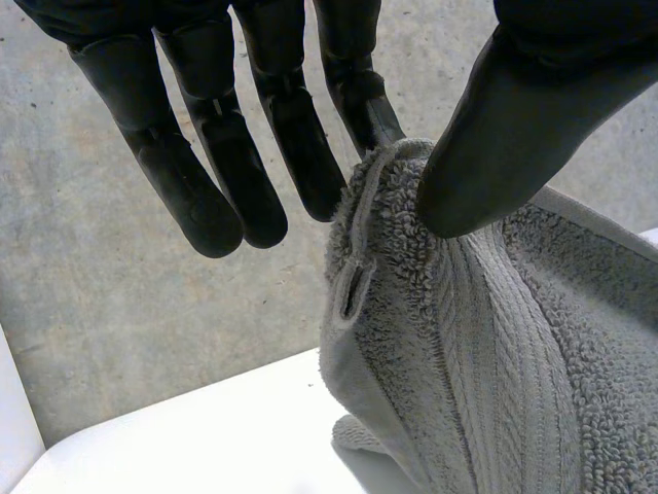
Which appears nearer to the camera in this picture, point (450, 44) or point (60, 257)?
point (60, 257)

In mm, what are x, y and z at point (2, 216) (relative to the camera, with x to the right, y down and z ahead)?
(-459, -47, 561)

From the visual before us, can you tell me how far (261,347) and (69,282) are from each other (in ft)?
0.98

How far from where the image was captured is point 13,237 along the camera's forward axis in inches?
22.25

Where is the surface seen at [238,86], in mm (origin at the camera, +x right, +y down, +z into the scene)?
(-146, -259, 636)

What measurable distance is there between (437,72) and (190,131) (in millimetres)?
443

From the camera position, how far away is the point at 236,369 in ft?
2.13

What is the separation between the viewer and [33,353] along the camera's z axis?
0.57m

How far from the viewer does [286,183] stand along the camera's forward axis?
0.66m

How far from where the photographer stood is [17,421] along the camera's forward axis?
525mm

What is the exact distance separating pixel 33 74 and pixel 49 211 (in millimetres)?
193

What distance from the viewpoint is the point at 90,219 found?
589 millimetres

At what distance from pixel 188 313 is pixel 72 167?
272mm

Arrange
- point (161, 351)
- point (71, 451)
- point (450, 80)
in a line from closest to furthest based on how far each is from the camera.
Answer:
point (71, 451), point (161, 351), point (450, 80)

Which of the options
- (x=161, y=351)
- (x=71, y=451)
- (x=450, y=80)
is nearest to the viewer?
(x=71, y=451)

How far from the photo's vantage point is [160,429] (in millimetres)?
510

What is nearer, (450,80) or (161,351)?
(161,351)

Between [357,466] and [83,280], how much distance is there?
48.2 centimetres

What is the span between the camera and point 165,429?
50.6cm

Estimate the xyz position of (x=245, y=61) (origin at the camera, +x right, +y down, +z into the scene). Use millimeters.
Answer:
(-135, -300, 638)

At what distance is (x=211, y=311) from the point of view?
25.06 inches

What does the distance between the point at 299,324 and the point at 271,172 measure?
25.5 cm

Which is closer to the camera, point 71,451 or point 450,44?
point 71,451
